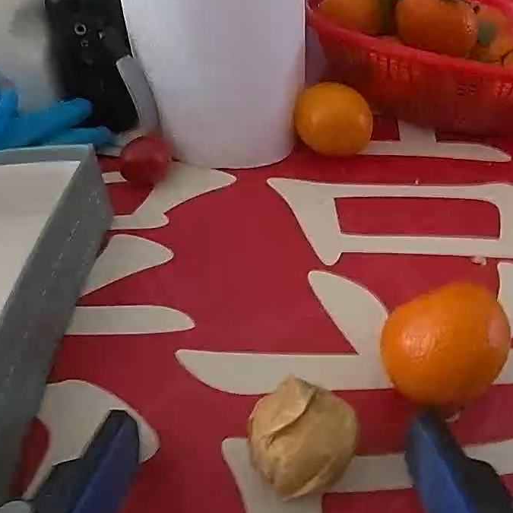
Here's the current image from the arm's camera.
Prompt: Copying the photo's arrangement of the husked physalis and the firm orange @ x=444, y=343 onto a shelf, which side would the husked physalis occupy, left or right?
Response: Left

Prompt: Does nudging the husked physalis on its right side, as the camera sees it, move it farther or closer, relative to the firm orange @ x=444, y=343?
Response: Farther

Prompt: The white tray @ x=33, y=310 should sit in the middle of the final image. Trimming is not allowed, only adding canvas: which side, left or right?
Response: Left

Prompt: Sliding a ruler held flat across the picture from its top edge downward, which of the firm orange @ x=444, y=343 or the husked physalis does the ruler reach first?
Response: The firm orange

